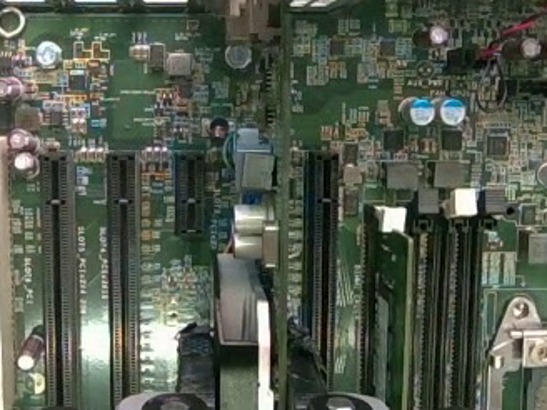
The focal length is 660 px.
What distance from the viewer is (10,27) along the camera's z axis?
18.8 centimetres

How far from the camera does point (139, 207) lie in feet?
0.668

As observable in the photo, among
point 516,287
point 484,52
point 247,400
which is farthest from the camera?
point 516,287

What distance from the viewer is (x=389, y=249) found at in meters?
0.200

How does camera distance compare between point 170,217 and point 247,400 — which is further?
point 170,217

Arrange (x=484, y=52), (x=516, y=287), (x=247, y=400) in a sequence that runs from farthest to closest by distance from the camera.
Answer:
(x=516, y=287) > (x=484, y=52) > (x=247, y=400)

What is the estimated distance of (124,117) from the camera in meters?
0.198

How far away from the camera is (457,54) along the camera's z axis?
0.207 meters

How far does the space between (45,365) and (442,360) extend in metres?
0.128

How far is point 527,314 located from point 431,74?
8.5 cm

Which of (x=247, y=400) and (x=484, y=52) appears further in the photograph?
(x=484, y=52)

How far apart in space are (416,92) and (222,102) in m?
0.061

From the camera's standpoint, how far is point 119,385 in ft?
0.696

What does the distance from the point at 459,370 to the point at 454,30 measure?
110 millimetres

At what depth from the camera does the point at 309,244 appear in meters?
0.211

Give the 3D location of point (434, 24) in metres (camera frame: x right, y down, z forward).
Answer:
(0.050, -0.056, 0.205)

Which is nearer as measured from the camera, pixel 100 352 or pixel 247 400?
pixel 247 400

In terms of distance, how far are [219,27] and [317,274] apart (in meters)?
0.083

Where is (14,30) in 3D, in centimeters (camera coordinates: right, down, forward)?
(-7.9, -5.3, 18.9)

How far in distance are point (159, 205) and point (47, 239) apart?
0.120 feet

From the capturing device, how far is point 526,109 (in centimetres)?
21.5

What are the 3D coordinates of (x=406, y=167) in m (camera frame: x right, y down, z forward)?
(0.041, -0.012, 0.211)

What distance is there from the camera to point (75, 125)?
0.645 ft
